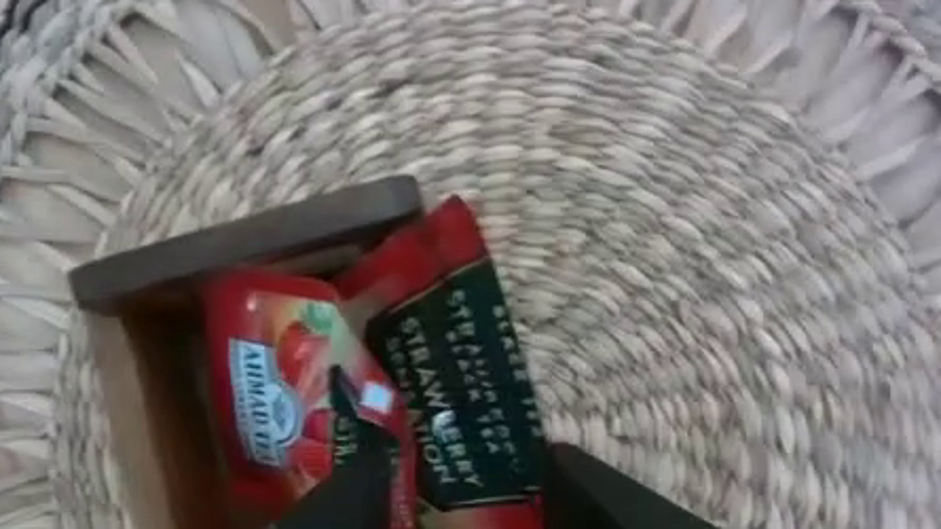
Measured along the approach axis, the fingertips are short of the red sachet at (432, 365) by 2 cm.
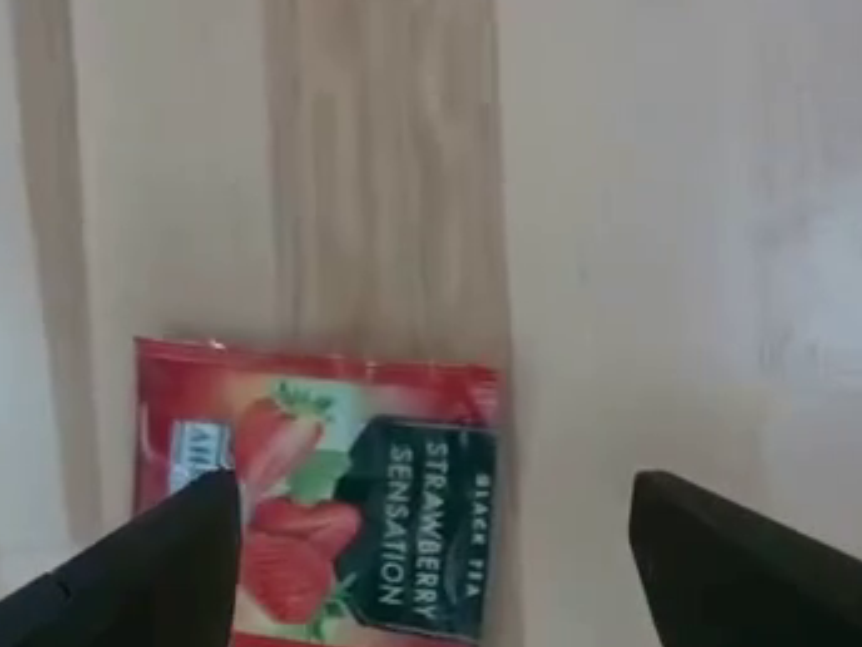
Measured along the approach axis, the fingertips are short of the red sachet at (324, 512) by 4 cm.
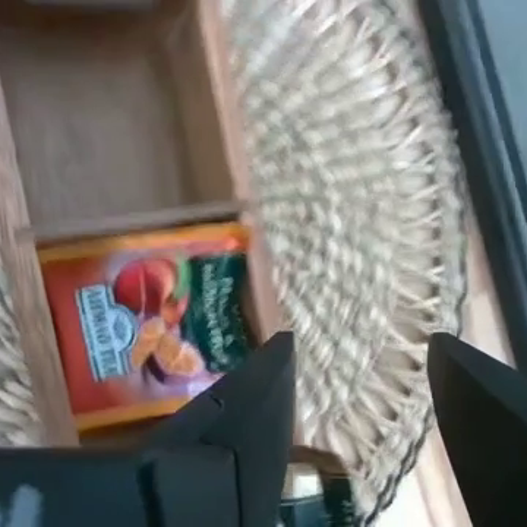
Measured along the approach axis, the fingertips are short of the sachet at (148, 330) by 4 cm.
